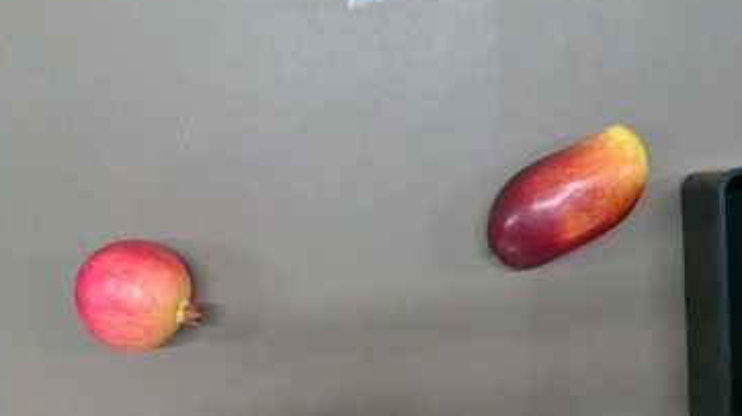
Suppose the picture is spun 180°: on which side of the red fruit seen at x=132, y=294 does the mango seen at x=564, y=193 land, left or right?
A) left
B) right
A
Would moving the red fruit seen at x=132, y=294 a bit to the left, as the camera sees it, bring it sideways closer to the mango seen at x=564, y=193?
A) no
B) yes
A
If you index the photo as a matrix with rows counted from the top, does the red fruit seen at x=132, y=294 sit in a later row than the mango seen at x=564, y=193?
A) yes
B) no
A
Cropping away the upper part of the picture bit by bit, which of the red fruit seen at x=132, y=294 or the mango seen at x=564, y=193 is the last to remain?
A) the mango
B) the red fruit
B
